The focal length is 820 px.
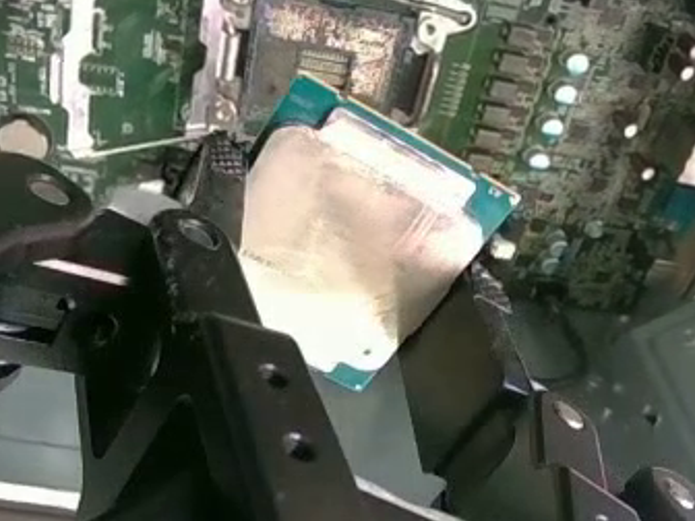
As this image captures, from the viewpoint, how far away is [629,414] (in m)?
0.32

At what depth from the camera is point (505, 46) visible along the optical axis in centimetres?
31.4

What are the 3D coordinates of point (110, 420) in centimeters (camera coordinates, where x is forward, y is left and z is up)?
(10.3, 3.0, -2.1)

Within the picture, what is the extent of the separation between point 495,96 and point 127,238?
23.6 centimetres

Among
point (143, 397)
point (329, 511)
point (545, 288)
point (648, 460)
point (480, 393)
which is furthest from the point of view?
point (545, 288)

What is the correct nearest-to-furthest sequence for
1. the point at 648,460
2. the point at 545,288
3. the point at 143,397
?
the point at 143,397 < the point at 648,460 < the point at 545,288

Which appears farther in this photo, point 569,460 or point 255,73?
point 255,73

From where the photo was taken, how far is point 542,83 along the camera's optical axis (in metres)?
0.32

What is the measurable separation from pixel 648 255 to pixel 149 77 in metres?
0.21

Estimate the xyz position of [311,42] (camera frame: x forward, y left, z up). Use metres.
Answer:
(0.306, 0.014, 0.080)

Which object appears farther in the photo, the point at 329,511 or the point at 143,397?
the point at 143,397

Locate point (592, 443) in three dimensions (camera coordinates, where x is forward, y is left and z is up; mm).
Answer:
(117, -34, -26)

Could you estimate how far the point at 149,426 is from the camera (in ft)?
0.31

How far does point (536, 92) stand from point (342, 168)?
8.19 inches

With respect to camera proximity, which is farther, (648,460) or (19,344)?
(648,460)

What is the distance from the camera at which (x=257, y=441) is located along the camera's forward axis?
2.95 inches

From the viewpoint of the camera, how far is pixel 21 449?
23.9cm

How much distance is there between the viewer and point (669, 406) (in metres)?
0.30

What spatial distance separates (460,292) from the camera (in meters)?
0.15

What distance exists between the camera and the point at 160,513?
0.233 ft

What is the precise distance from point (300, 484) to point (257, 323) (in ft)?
0.10

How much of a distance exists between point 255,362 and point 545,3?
0.26 metres

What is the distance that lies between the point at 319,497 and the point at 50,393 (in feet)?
0.72
